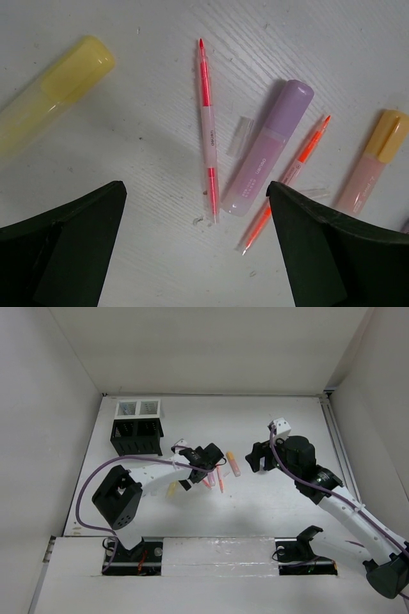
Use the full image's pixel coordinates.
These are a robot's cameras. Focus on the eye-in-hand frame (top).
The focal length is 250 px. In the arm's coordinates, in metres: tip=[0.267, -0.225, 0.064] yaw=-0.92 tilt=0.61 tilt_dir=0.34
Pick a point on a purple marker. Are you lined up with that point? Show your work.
Purple marker: pixel (268, 157)
Where the gripper would land if lowered straight down: (185, 157)
Error right in the image ~ 0.064 m
Error up in the image ~ 0.000 m
Image right, in the arm's axes = (cos(yaw), sin(yaw)) = (cos(-0.92), sin(-0.92)) = (0.606, -0.796)
Image up, in the arm's axes = (-sin(yaw), cos(yaw)) = (0.796, 0.606)
Move = error right * image right + error up * image up = 0.064 * (0.606, -0.796) + 0.000 * (0.796, 0.606) = (0.039, -0.051) m
New position = tip + move = (0.267, -0.225) + (0.039, -0.051) = (0.306, -0.276) m
Distance to move = sqrt(0.039**2 + (-0.051)**2) = 0.064 m
Lined up (within 0.02 m)? 0.064 >= 0.02, so no
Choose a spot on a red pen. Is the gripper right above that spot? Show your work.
Red pen: pixel (206, 128)
Where the gripper would land if lowered straight down: (185, 157)
Error right in the image ~ 0.017 m
Error up in the image ~ 0.022 m
Image right, in the arm's axes = (cos(yaw), sin(yaw)) = (cos(-0.92), sin(-0.92)) = (0.606, -0.796)
Image up, in the arm's axes = (-sin(yaw), cos(yaw)) = (0.796, 0.606)
Move = error right * image right + error up * image up = 0.017 * (0.606, -0.796) + 0.022 * (0.796, 0.606) = (0.028, 0.000) m
New position = tip + move = (0.267, -0.225) + (0.028, 0.000) = (0.295, -0.225) m
Distance to move = sqrt(0.028**2 + 0.000**2) = 0.028 m
Lined up (within 0.02 m)? 0.028 >= 0.02, so no
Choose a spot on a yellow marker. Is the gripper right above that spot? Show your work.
Yellow marker: pixel (51, 89)
Where the gripper would land if lowered straight down: (185, 157)
Error right in the image ~ -0.082 m
Error up in the image ~ 0.055 m
Image right, in the arm's axes = (cos(yaw), sin(yaw)) = (cos(-0.92), sin(-0.92)) = (0.606, -0.796)
Image up, in the arm's axes = (-sin(yaw), cos(yaw)) = (0.796, 0.606)
Move = error right * image right + error up * image up = -0.082 * (0.606, -0.796) + 0.055 * (0.796, 0.606) = (-0.006, 0.099) m
New position = tip + move = (0.267, -0.225) + (-0.006, 0.099) = (0.261, -0.126) m
Distance to move = sqrt((-0.006)**2 + 0.099**2) = 0.099 m
Lined up (within 0.02 m)? 0.099 >= 0.02, so no
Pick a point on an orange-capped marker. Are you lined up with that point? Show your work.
Orange-capped marker: pixel (374, 160)
Where the gripper would land if lowered straight down: (185, 157)
Error right in the image ~ 0.166 m
Error up in the image ~ -0.011 m
Image right, in the arm's axes = (cos(yaw), sin(yaw)) = (cos(-0.92), sin(-0.92)) = (0.606, -0.796)
Image up, in the arm's axes = (-sin(yaw), cos(yaw)) = (0.796, 0.606)
Move = error right * image right + error up * image up = 0.166 * (0.606, -0.796) + (-0.011) * (0.796, 0.606) = (0.092, -0.139) m
New position = tip + move = (0.267, -0.225) + (0.092, -0.139) = (0.359, -0.364) m
Distance to move = sqrt(0.092**2 + (-0.139)**2) = 0.167 m
Lined up (within 0.02 m)? 0.167 >= 0.02, so no
